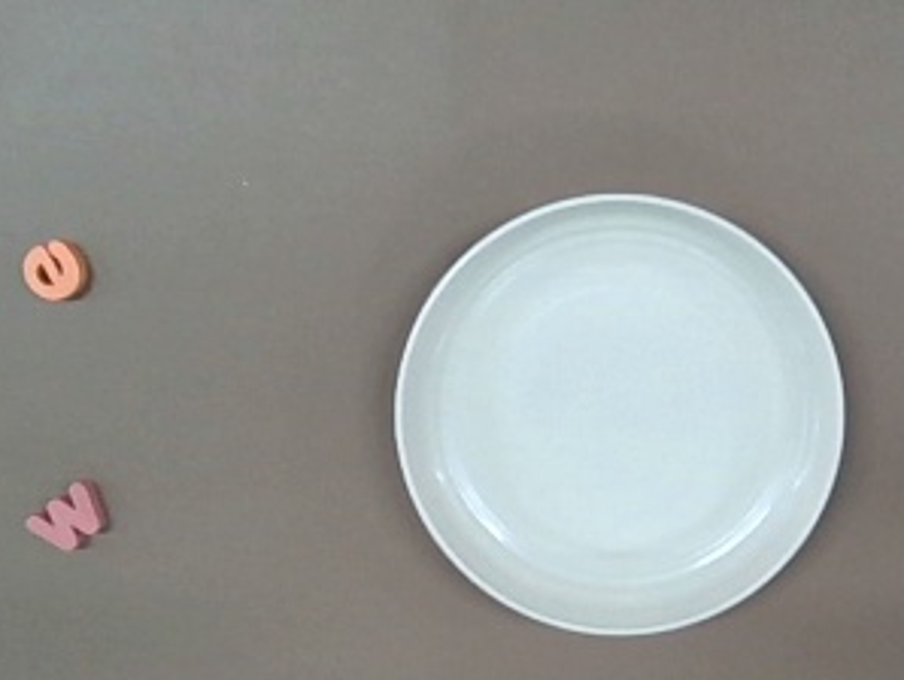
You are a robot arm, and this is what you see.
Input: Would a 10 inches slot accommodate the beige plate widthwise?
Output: Yep
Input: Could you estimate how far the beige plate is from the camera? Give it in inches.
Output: 21.2
